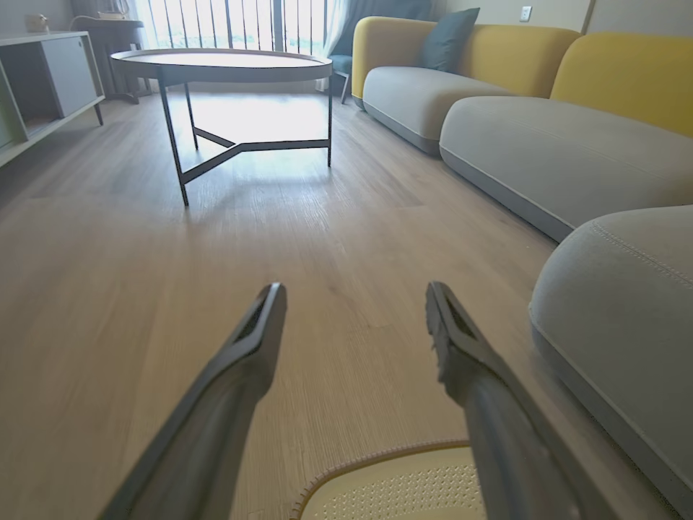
- camera-to-spot at column 522, row 19 distance: 2.13 metres
- viewer distance to the spot at column 234, row 197: 1.39 metres
- the spot at column 347, row 66 distance to camera: 2.98 metres
- closest between the spot at column 266, row 244 and the spot at column 304, row 91: the spot at column 266, row 244
